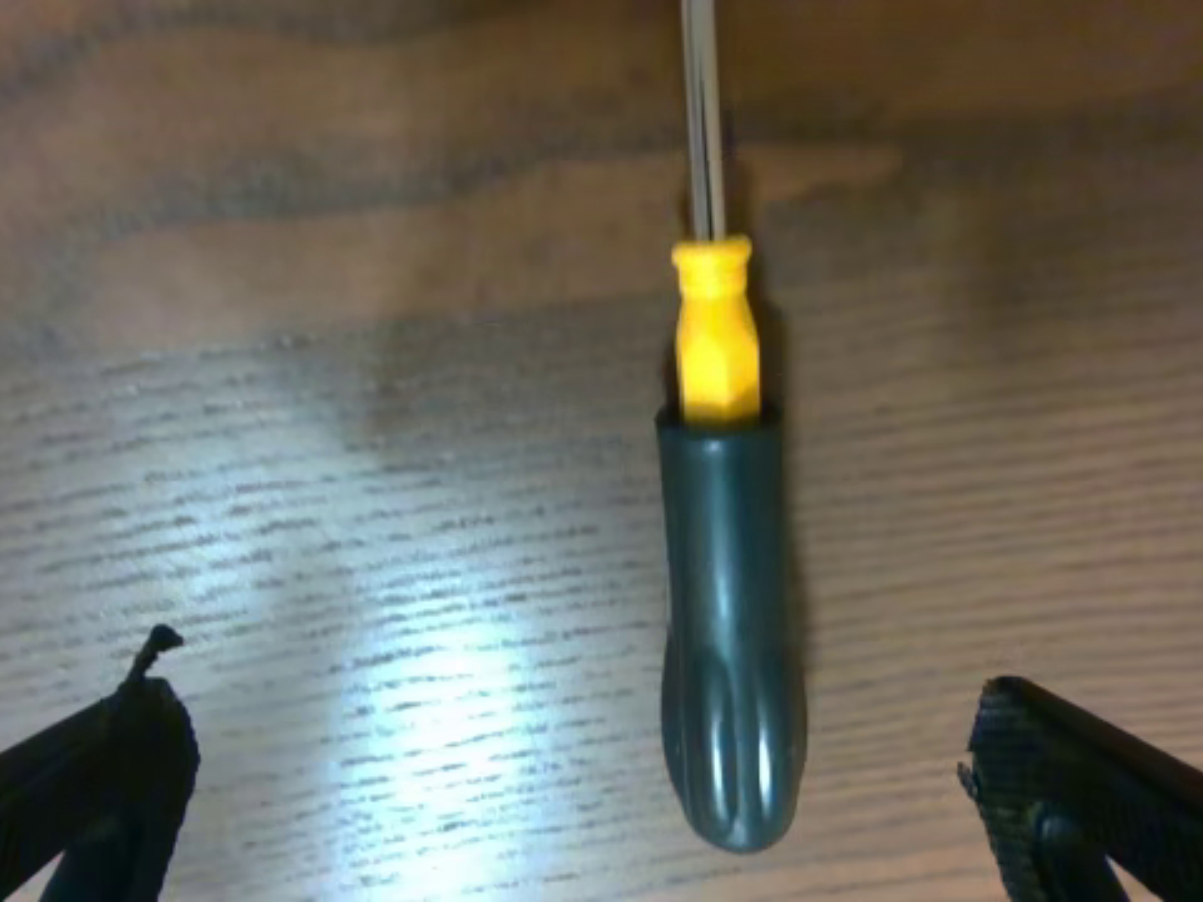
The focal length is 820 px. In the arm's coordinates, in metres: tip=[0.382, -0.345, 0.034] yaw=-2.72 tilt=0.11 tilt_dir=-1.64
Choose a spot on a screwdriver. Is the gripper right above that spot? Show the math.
Screwdriver: pixel (735, 677)
Spot straight below the gripper: (561, 576)
Gap right in the picture ≈ 0.025 m
Gap up in the picture ≈ -0.007 m
Picture right, in the arm's axes = (cos(yaw), sin(yaw)) = (cos(-2.72), sin(-2.72)) = (-0.912, -0.409)
Picture up, in the arm's axes = (-sin(yaw), cos(yaw)) = (0.409, -0.912)
Move = gap right × picture right + gap up × picture up = 0.025 × (-0.912, -0.409) + (-0.007) × (0.409, -0.912) = (-0.026, -0.004) m
New position = tip + move = (0.382, -0.345) + (-0.026, -0.004) = (0.356, -0.349) m
Distance to move = √((-0.026)² + (-0.004)²) = 0.026 m
Lined up (within 0.02 m)? 0.026 ≥ 0.02, so no
